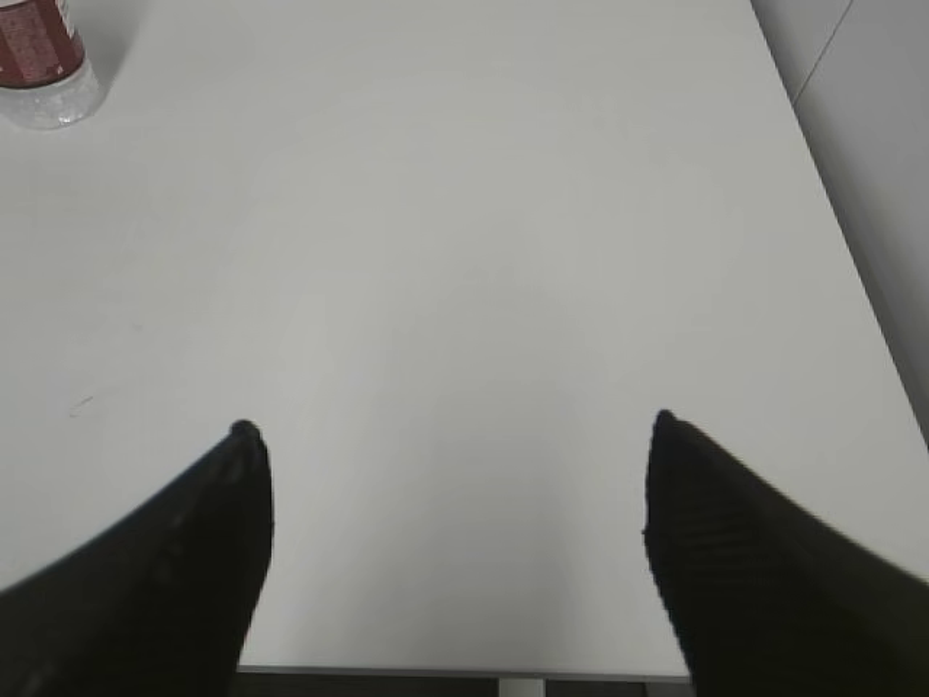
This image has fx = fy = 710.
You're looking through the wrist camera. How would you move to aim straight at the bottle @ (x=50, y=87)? 24.2 cm left, then 2.2 cm up
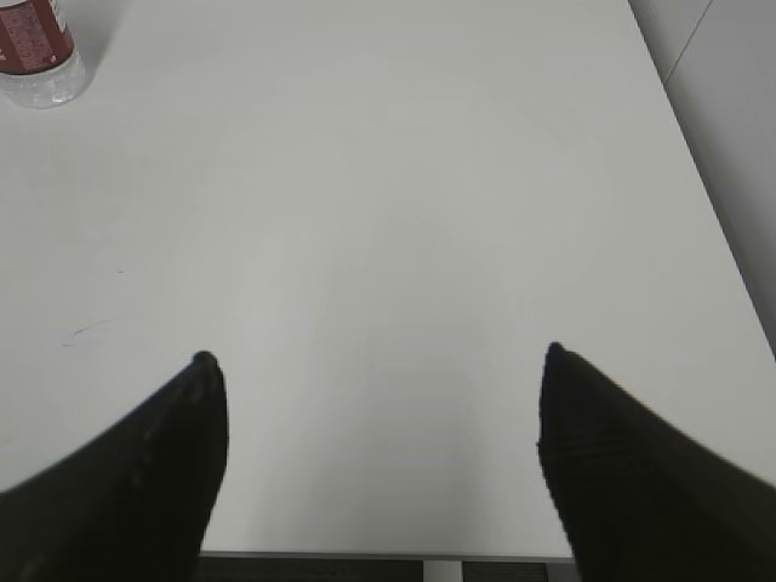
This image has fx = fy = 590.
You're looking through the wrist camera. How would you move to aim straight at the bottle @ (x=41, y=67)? 24.0 cm left, then 2.7 cm up
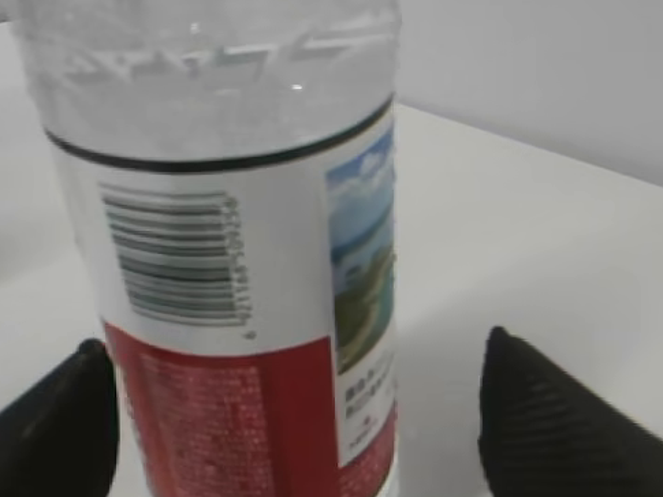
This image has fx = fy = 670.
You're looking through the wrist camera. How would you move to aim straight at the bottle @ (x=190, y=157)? 1.6 cm left, then 4.4 cm up
